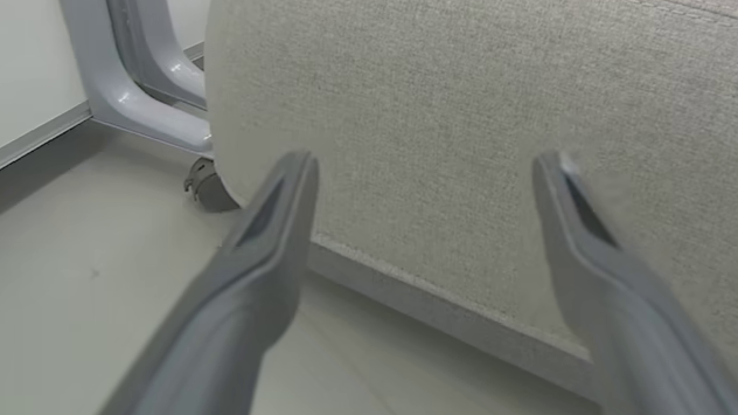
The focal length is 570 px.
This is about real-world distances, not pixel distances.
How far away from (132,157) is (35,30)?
17.9 centimetres

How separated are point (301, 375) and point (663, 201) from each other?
32.6cm

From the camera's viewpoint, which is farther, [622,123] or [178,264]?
[178,264]

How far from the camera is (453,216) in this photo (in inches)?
13.52

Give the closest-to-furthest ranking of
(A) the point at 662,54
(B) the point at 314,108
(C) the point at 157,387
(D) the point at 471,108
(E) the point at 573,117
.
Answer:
(C) the point at 157,387
(A) the point at 662,54
(E) the point at 573,117
(D) the point at 471,108
(B) the point at 314,108

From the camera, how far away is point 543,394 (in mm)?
469

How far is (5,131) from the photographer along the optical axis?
0.57 m

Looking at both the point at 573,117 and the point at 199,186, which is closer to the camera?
the point at 573,117

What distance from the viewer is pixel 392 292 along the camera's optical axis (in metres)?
0.44

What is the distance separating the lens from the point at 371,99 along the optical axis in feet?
1.07

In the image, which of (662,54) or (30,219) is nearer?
(662,54)

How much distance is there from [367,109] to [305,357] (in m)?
0.25

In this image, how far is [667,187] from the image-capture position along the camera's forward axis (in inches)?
10.21

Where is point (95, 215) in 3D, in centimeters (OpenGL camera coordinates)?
(-27.4, -0.6, -62.0)

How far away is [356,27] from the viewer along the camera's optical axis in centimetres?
31.0

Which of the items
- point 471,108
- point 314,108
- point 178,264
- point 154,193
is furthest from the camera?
point 154,193

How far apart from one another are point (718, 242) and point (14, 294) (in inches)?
21.99

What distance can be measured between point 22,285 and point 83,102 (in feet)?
0.65

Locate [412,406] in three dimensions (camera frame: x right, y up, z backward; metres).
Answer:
(0.037, -0.154, -0.469)

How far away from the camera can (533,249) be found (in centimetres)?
32.4

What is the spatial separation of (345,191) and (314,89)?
0.237 feet

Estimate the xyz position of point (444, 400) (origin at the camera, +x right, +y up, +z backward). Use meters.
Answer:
(0.062, -0.151, -0.470)

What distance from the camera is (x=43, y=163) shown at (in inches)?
26.78
